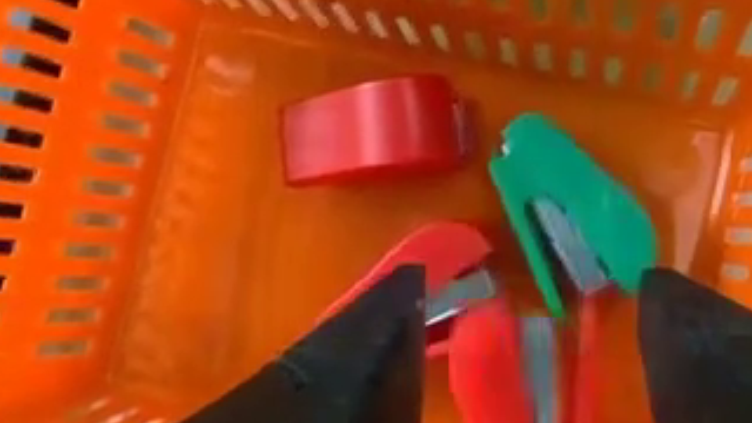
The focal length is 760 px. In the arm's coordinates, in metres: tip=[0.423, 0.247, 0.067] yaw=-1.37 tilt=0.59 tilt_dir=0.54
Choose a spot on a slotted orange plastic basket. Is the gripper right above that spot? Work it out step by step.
Slotted orange plastic basket: at (24, 177)
Where the gripper would land: (573, 324)
Gap right in the picture ≈ -0.099 m
Gap up in the picture ≈ 0.026 m
Picture right, in the arm's axes = (cos(yaw), sin(yaw)) = (cos(-1.37), sin(-1.37)) = (0.199, -0.980)
Picture up, in the arm's axes = (-sin(yaw), cos(yaw)) = (0.980, 0.199)
Move = gap right × picture right + gap up × picture up = -0.099 × (0.199, -0.980) + 0.026 × (0.980, 0.199) = (0.006, 0.102) m
Target = tip + move = (0.423, 0.247) + (0.006, 0.102) = (0.429, 0.349) m
Length of the move = √(0.006² + 0.102²) = 0.102 m
Lined up (within 0.02 m)? 0.102 ≥ 0.02, so no
